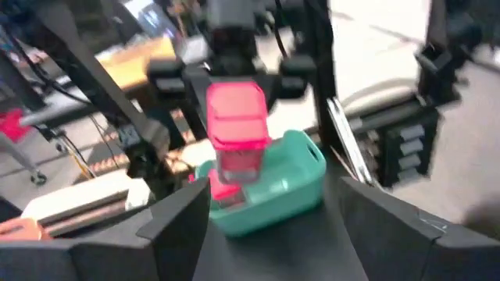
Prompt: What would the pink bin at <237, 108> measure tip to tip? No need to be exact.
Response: 10 cm

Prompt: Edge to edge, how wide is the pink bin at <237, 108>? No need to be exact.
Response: 5 cm

